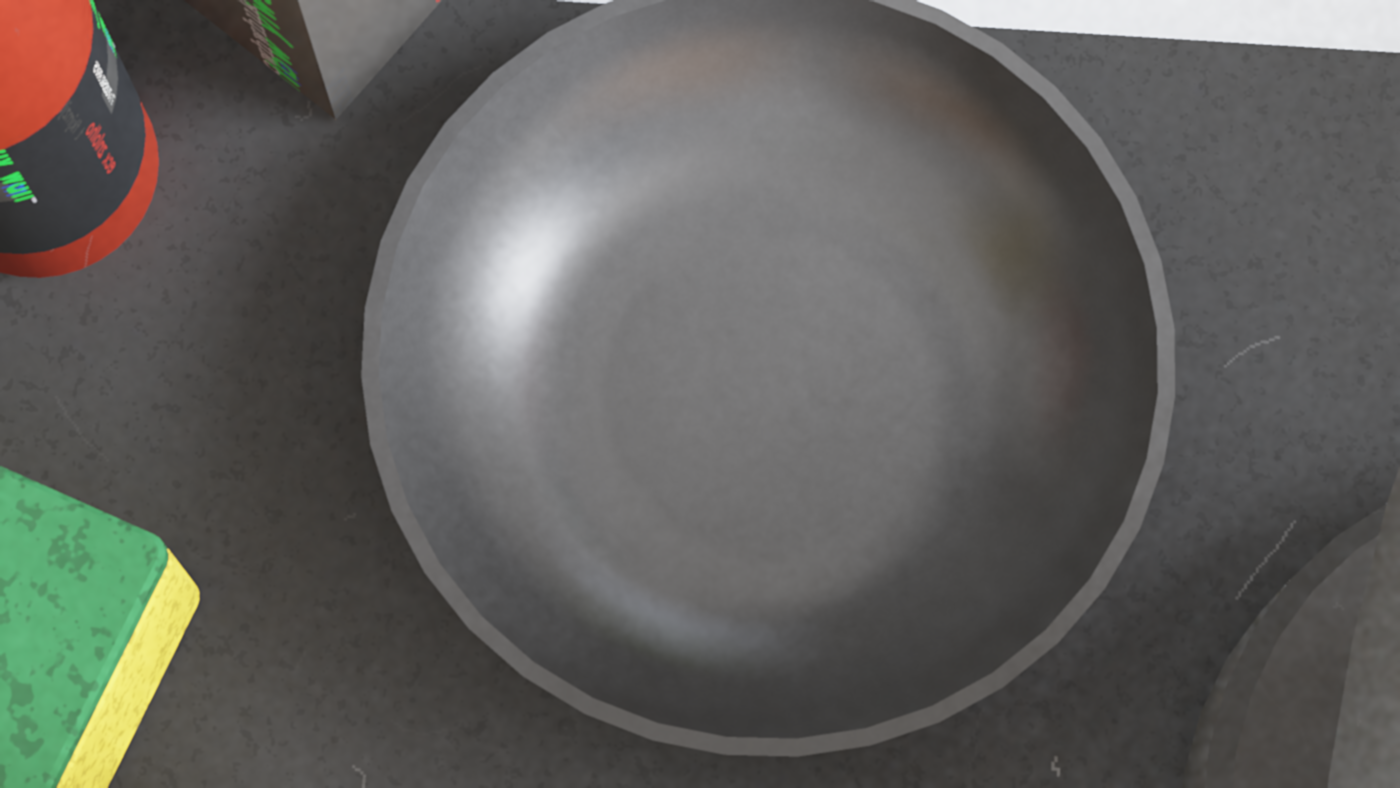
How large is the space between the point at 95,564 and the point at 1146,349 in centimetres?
18.4

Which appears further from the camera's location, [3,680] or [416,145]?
[416,145]

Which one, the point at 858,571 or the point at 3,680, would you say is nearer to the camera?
the point at 3,680

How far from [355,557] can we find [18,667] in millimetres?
71

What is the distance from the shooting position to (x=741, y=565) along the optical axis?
22.44 inches

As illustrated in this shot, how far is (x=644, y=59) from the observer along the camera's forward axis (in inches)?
22.71

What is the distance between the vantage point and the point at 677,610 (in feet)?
1.854

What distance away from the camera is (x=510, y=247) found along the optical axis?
22.71 inches

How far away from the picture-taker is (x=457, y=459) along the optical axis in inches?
22.16

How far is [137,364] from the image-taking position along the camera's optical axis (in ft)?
1.913

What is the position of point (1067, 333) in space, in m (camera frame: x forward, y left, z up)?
(0.571, -0.066, 0.011)

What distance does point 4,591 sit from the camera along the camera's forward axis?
1.741 feet

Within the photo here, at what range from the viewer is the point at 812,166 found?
0.587m

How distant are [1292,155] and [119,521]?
226 millimetres

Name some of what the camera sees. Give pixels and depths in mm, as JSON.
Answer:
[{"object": "bowl", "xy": [768, 368], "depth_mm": 579}]

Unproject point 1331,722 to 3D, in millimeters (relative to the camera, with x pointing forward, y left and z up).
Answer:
(532, -105, -55)

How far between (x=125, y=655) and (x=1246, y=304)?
0.696 ft
